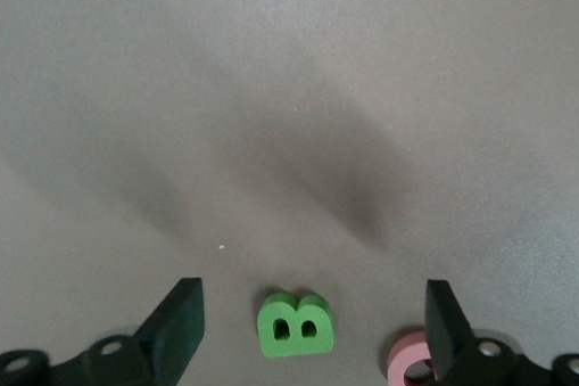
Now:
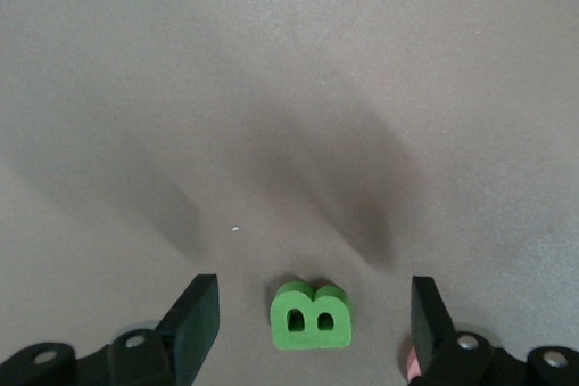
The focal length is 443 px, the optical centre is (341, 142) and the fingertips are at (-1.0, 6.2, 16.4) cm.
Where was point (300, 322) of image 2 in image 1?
[285, 331]
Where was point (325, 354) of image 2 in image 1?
[310, 359]
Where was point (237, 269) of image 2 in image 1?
[223, 275]
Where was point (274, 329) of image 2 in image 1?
[262, 338]
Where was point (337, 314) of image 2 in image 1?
[319, 322]
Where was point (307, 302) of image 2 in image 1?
[291, 312]
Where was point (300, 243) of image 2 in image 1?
[286, 251]
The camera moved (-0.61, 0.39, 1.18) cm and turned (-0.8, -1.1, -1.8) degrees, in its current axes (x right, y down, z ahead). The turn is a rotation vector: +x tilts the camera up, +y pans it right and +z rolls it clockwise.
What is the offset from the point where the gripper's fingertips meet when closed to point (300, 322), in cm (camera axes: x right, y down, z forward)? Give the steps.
Same point in image 1: (285, 331)
Lens distortion: small
Corrected for the turn = (285, 331) rotated by (0.8, 1.1, 1.8) degrees = (288, 322)
Parallax in x = 288 - 300 = -12 px
Pixels from centre = 288 - 341 = -53 px
Depth = (focal length * move right - pixels from centre * move ahead) / parallax = (443 * (-0.61) - (-53) * 1.18) / (-12) = (-270.23 - (-62.54)) / (-12) = -207.69 / (-12) = 17.3 cm
Right of the camera = (x - centre x) * depth / focal length = (300 - 341) * 17.3 / 443 = -1.6 cm
Down from the camera = (y - centre y) * depth / focal length = (322 - 142) * 17.3 / 443 = 7.0 cm
From the fingertips = (right, down, depth) - fingertips = (-1.6, 7.0, 17.3) - (-1.0, 6.2, 16.4) = (-0.6, 0.8, 0.9) cm
Is that point where the fingertips would close? maybe
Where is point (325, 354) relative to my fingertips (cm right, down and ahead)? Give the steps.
Same point in image 1: (310, 359)
Lens distortion: small, but the shift is too small to rely on once the turn is undone
Estimated depth ~ 18.3 cm
Right of the camera = (x - centre x) * depth / focal length = (325 - 341) * 18.3 / 443 = -0.7 cm
Down from the camera = (y - centre y) * depth / focal length = (354 - 142) * 18.3 / 443 = 8.8 cm
From the fingertips = (right, down, depth) - fingertips = (-0.7, 8.8, 18.3) - (-1.0, 6.2, 16.4) = (0.3, 2.6, 1.9) cm
Is that point where the fingertips would close? no
